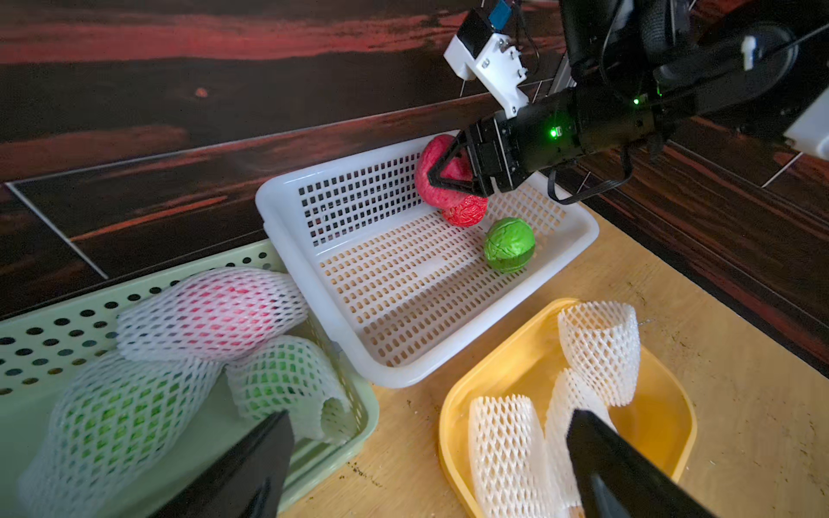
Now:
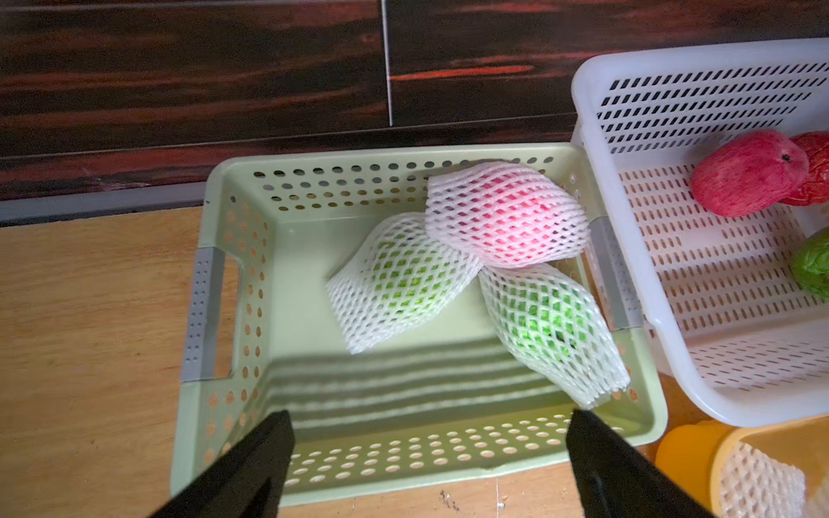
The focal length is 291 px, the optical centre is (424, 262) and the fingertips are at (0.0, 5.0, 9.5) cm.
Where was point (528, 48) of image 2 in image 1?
[207, 186]
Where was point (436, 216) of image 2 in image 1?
[128, 339]
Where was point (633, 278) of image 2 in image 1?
[321, 323]
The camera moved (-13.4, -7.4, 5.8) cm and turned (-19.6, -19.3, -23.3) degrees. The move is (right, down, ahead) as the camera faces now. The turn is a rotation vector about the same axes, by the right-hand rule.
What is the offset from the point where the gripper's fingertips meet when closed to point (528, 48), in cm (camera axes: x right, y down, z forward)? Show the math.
Match in image 1: (207, 186)
Lens distortion: small
With the camera's turn undone = (207, 186) rotated by (19.6, 19.3, 23.3) degrees = (371, 21)
Parallax in x = 371 - 528 = -157 px
Pixels from centre = 371 - 424 = -53 px
Depth = (focal length * move right - pixels from centre * move ahead) / parallax = (291 * (-13.4) - (-53) * 5.8) / (-157) = (-3899.4 - (-307.4)) / (-157) = -3592 / (-157) = 22.9 cm
Right of the camera ~ 8.1 cm
Down from the camera ~ -15.8 cm
From the fingertips = (right, down, depth) - fingertips = (8.1, -15.8, 22.9) - (0.0, 5.0, 9.5) = (8.1, -20.8, 13.4) cm
Is that point where the fingertips would close? no
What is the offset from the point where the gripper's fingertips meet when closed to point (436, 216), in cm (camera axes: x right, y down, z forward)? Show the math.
Match in image 1: (128, 339)
Lens distortion: small
With the camera's turn undone = (128, 339) rotated by (19.6, 19.3, 23.3) degrees = (287, 152)
Parallax in x = 287 - 436 = -149 px
Pixels from centre = 287 - 424 = -137 px
Depth = (focal length * move right - pixels from centre * move ahead) / parallax = (291 * (-13.4) - (-137) * 5.8) / (-149) = (-3899.4 - (-794.6)) / (-149) = -3104.8 / (-149) = 20.8 cm
Right of the camera ~ 0.8 cm
Down from the camera ~ -3.1 cm
From the fingertips = (right, down, depth) - fingertips = (0.8, -3.1, 20.8) - (0.0, 5.0, 9.5) = (0.8, -8.1, 11.3) cm
Is that point where the fingertips would close? no
